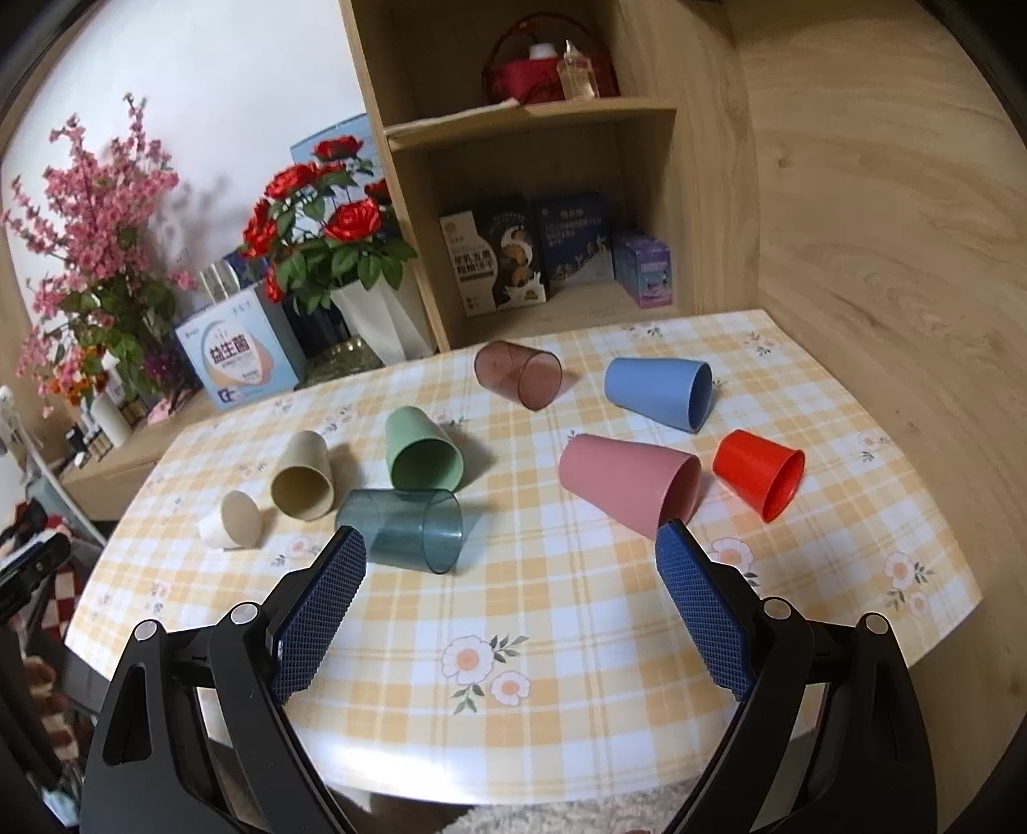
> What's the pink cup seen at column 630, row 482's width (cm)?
6.5 centimeters
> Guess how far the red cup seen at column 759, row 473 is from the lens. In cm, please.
26.2 centimeters
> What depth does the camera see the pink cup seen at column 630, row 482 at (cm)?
27.8 centimeters
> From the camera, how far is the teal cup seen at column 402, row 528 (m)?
0.285 meters
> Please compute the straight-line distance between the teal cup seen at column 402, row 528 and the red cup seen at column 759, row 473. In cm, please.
28.0 centimeters
